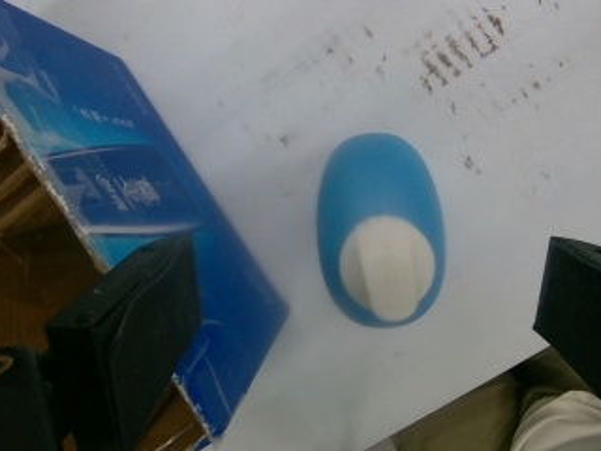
Looking at the white cap @ 385,252, how wide is it? Tell me briefly.
Probably around 3.2 cm.
Between the box @ 85,141 and the white cap @ 385,252, which is further from where the shot was taken? Answer in a sentence.
My answer is the box.
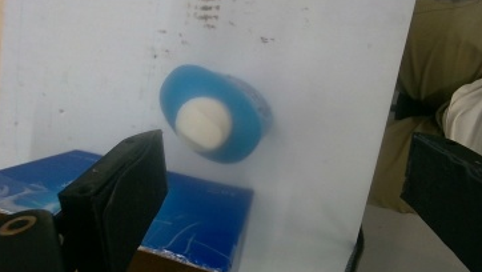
Between the white cap @ 203,120 and the box @ 188,254, which is further from where the shot was taken? Answer in a sentence.
My answer is the box.
